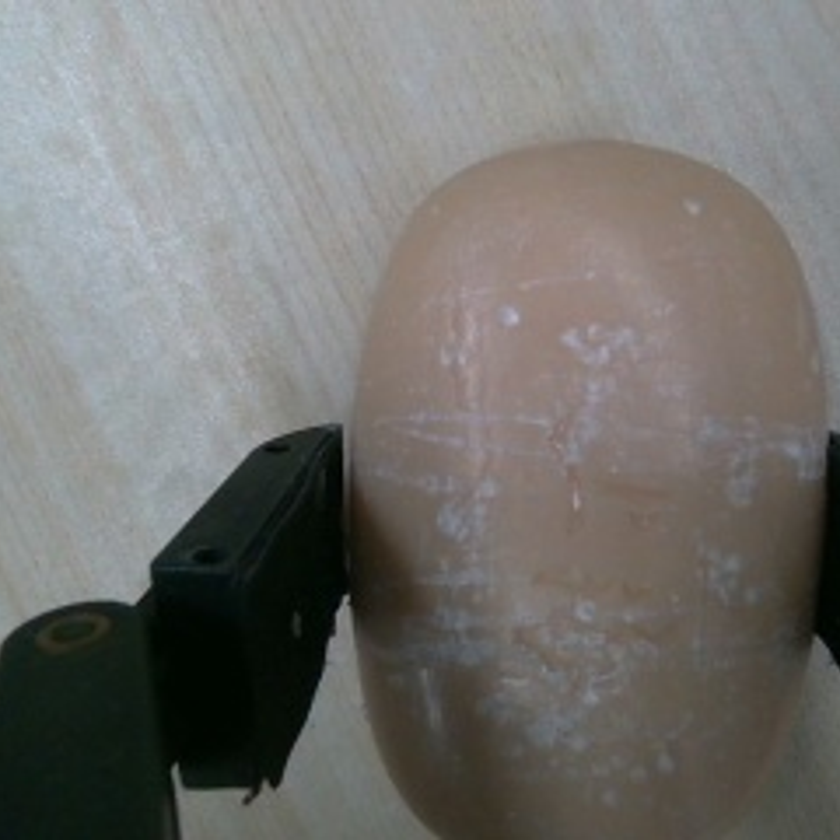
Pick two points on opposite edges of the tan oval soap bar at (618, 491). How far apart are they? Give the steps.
Actual size ≈ 5.0 cm
Endpoints: (351, 491), (820, 491)
Apparent size = 820 - 351 = 469 px
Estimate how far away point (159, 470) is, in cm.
11.0
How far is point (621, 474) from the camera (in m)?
0.073
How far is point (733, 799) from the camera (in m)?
0.079
